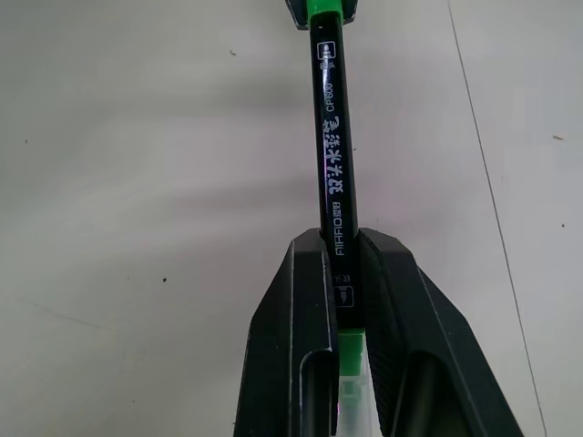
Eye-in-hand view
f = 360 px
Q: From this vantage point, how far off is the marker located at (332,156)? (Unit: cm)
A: 9.4 centimetres
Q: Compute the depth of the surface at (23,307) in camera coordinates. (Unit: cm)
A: 15.6 centimetres
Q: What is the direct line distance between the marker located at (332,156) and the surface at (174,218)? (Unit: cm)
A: 11.3 centimetres
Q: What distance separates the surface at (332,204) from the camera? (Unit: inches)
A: 3.6 inches
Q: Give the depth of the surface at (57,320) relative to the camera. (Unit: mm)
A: 160 millimetres
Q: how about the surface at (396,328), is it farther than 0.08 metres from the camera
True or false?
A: false
